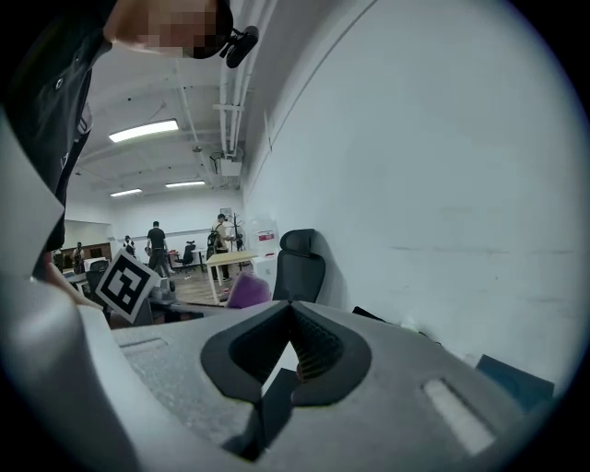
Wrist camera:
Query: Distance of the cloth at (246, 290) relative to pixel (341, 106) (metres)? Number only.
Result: 0.83
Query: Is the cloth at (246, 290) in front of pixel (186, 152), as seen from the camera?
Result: yes
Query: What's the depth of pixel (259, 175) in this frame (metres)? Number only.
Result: 2.17
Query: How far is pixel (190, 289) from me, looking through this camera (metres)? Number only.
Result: 2.76
